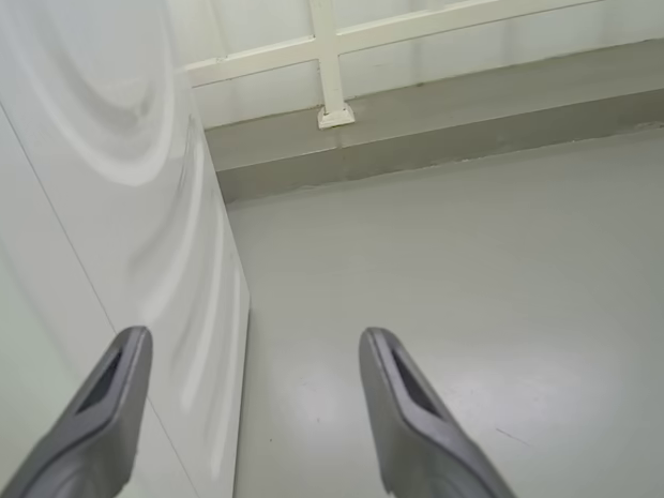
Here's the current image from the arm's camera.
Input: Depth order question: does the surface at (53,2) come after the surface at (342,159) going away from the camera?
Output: No.
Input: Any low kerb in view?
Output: Yes.
